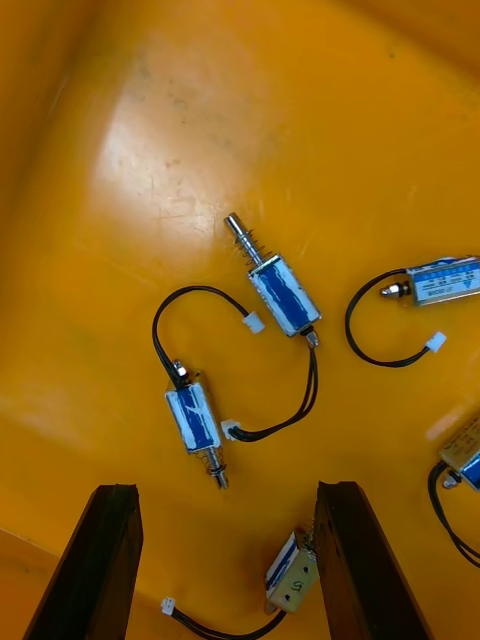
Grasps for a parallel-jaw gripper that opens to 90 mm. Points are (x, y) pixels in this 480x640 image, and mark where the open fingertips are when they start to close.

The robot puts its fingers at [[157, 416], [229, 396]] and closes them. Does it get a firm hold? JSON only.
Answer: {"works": true}

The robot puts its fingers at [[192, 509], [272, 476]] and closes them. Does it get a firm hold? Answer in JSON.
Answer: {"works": false, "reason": "slips"}

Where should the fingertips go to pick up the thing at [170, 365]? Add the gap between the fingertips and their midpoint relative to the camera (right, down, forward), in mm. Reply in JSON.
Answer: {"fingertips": [[155, 425], [240, 394]], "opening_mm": 39, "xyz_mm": [-14, 42, 167]}

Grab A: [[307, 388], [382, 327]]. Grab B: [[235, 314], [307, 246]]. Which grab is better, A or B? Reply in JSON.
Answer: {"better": "B", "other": "misses"}

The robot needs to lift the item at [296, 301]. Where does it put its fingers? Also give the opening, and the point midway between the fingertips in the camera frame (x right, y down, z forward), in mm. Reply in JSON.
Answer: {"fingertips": [[233, 308], [312, 252]], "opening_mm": 38, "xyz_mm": [17, -12, 159]}

